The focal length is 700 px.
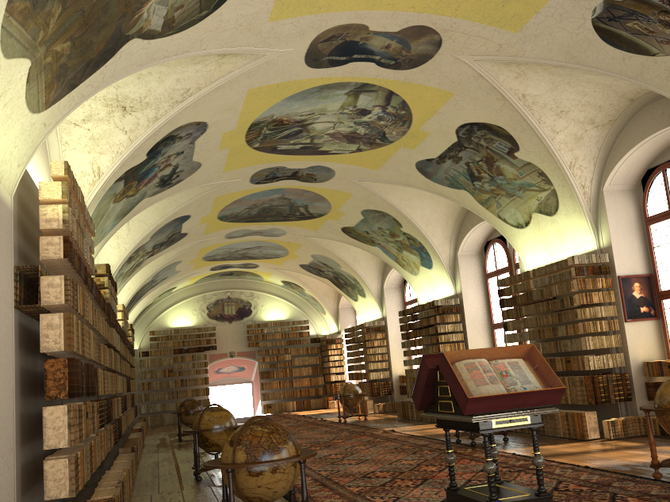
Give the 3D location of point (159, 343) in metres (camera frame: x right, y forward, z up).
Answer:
(-9.05, 36.50, -4.77)

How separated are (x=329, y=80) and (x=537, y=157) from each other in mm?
4985

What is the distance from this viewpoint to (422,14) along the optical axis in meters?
11.5

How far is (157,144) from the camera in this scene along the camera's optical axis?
1344 cm

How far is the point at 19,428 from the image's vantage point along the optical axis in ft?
28.1

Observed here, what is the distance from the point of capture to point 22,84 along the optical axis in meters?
7.17

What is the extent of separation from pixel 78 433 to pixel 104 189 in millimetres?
5554

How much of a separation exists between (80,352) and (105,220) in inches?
230

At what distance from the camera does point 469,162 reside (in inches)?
671

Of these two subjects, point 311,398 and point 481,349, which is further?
point 311,398

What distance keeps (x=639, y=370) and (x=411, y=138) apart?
7.27 meters

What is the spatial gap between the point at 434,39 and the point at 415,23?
673 mm

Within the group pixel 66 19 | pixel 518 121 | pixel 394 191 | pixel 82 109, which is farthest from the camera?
pixel 394 191

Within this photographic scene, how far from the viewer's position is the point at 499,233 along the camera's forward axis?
2192 cm

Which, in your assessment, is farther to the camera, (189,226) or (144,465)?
(189,226)

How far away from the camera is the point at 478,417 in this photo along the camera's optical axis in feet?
26.3

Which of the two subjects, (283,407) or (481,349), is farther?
(283,407)

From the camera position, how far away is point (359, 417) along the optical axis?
1044 inches

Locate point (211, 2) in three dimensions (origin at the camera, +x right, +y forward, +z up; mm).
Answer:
(-1642, 9362, 3302)

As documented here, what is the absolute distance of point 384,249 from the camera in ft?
84.2

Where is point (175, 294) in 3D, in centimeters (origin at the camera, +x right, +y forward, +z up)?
(-856, 3795, -232)

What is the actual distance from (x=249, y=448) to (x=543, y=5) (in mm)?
8041

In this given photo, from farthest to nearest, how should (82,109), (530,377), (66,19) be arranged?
(82,109)
(530,377)
(66,19)
